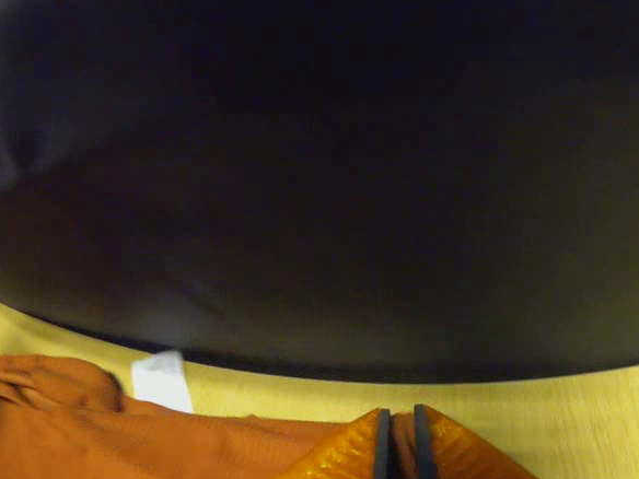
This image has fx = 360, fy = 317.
### Which one's further back, the white tag @ (x=161, y=382) or the point at (x=615, y=162)?
The white tag @ (x=161, y=382) is the more distant one.

### Figure out the depth difference between the point at (x=228, y=418) and the closer point at (x=522, y=289)
Looks like 0.093 m.

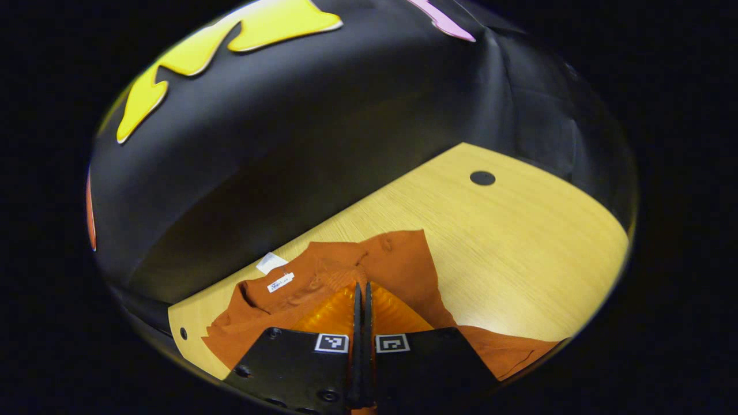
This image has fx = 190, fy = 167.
### Which one's further back, the point at (x=383, y=298) or the point at (x=365, y=132)?
The point at (x=365, y=132) is the more distant one.

### Figure out the depth difference between the point at (x=229, y=209) and the closer point at (x=230, y=163)
Looks like 0.032 m.

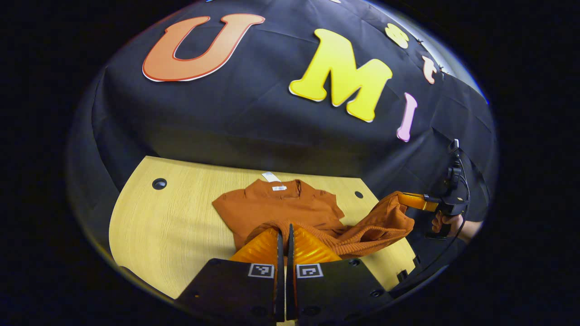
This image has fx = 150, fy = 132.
### Which one's further back, the point at (x=373, y=174) or the rust-orange ribbed knit garment @ (x=281, y=210)?
The point at (x=373, y=174) is the more distant one.

### Figure out the depth difference between the black cloth wall @ (x=253, y=122) and the closer point at (x=236, y=62)
Looks like 0.133 m.

